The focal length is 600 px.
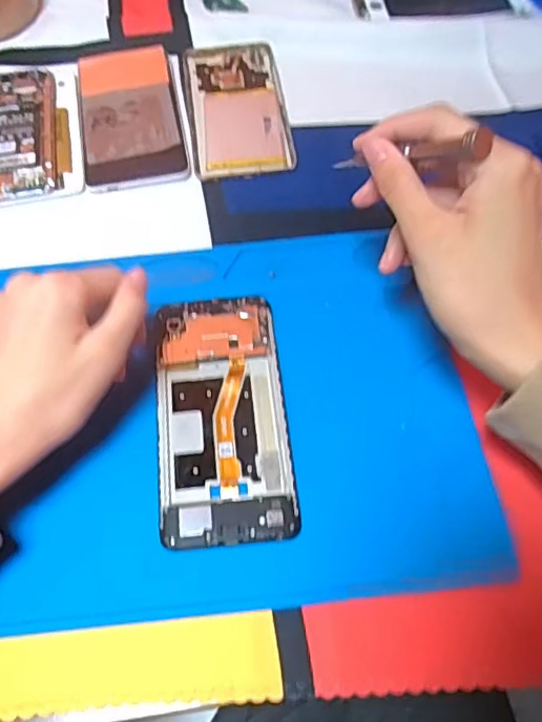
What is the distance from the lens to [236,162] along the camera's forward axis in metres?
0.441

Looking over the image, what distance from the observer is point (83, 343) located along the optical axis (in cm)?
28.1

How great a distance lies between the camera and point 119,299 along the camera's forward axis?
29.9cm

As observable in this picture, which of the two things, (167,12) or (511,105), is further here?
(167,12)

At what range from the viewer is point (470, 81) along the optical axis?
482mm

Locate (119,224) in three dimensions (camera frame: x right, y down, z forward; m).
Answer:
(-0.107, -0.096, 0.418)

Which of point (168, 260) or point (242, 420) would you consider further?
point (168, 260)

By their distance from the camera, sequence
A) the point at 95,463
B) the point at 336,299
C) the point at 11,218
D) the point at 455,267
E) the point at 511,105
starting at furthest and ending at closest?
the point at 511,105
the point at 11,218
the point at 336,299
the point at 95,463
the point at 455,267

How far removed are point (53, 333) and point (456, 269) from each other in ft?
0.607

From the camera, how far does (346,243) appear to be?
404 mm

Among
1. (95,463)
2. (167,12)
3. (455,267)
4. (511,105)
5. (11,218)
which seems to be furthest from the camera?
(167,12)

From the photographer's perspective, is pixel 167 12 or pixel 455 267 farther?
pixel 167 12

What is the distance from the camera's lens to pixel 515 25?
0.517 metres

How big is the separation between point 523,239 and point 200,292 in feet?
0.621

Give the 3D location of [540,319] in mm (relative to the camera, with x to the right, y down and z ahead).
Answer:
(116, -18, 267)

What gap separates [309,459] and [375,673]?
10.8cm

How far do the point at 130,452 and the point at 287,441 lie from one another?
86mm

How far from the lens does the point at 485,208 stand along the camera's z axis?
26.3 cm

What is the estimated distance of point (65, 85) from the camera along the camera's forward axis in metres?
0.493

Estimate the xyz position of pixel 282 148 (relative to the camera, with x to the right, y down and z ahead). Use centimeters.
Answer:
(0.8, -15.7, 44.9)

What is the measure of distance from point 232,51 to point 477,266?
34.8 cm

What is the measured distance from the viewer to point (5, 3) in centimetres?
51.8

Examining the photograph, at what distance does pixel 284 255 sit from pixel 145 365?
0.394 feet
